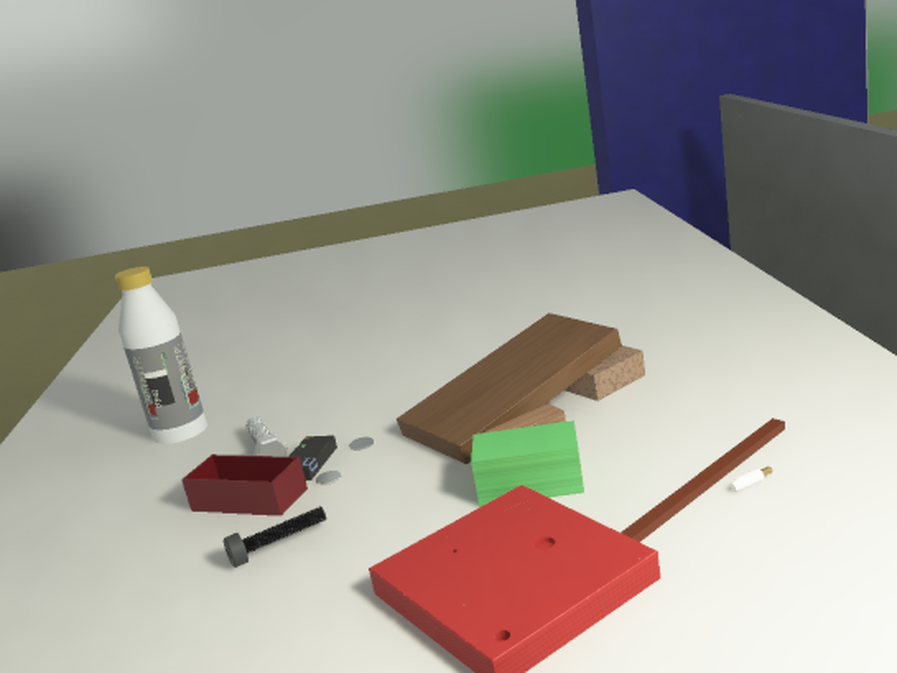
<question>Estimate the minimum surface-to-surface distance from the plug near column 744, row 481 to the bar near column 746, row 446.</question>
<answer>roughly 1.5 cm</answer>
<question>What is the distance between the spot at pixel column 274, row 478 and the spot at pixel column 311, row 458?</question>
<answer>roughly 3.5 cm</answer>
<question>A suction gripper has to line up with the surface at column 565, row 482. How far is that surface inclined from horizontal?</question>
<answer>roughly 90 degrees</answer>
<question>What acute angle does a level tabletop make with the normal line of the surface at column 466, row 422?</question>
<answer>roughly 80 degrees</answer>
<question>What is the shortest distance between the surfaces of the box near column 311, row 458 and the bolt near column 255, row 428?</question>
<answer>roughly 0.8 cm</answer>
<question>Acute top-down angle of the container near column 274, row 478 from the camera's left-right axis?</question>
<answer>roughly 22 degrees</answer>
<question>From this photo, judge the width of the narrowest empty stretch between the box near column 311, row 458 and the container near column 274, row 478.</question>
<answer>roughly 0.9 cm</answer>
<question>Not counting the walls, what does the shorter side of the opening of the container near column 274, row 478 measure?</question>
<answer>roughly 3.7 cm</answer>
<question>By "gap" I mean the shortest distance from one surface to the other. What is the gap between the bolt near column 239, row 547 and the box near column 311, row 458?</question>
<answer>roughly 7.4 cm</answer>
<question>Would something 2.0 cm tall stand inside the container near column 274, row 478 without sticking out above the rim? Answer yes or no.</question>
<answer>yes</answer>
